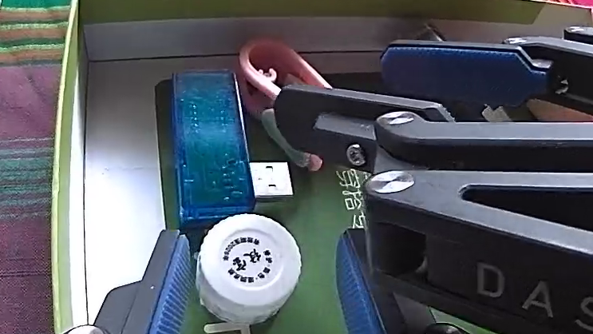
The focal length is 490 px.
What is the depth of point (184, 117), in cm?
15.3
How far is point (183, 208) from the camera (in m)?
0.137
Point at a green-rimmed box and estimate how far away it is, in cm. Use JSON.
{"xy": [129, 40], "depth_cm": 17.5}
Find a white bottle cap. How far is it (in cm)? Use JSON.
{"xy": [249, 256], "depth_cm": 12.5}
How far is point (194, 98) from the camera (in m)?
0.157
